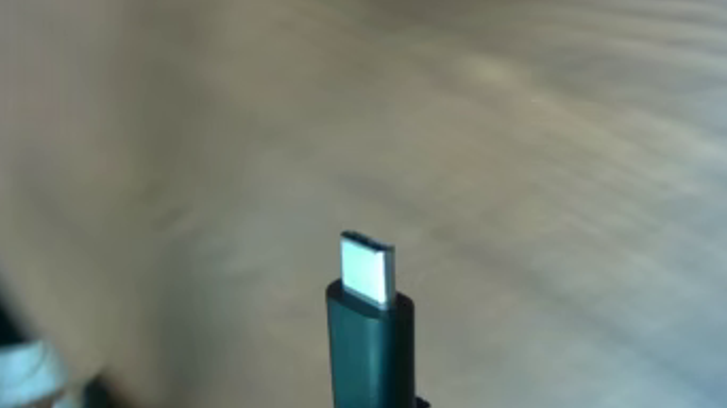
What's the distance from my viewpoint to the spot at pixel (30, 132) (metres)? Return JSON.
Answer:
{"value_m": 0.641}
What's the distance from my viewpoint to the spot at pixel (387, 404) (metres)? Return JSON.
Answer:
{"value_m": 0.083}
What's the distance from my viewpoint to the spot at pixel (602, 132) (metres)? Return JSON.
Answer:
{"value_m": 0.238}
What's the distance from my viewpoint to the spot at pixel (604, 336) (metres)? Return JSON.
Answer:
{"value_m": 0.247}
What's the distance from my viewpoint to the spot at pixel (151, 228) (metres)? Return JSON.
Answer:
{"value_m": 0.493}
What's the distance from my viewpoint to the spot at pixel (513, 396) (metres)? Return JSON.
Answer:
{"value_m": 0.281}
